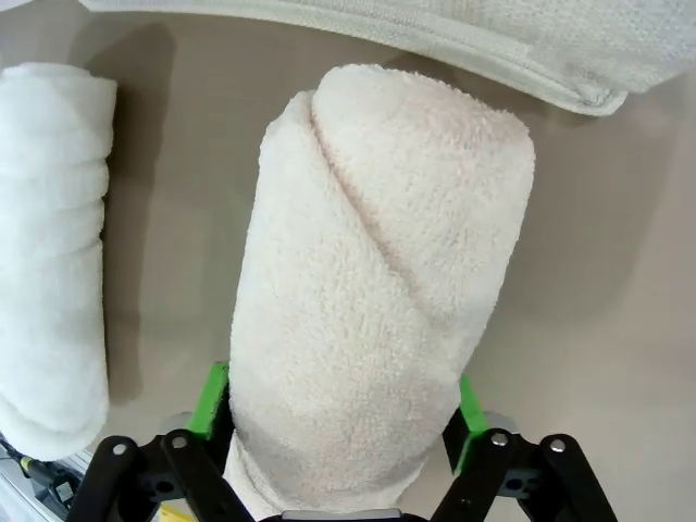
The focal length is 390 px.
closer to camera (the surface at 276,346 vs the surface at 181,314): surface at 276,346
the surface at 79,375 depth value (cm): 16.2
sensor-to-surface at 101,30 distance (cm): 15.2
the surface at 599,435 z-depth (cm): 15.9
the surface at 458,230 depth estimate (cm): 8.3
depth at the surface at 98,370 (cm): 17.8
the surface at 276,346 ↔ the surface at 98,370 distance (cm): 14.8
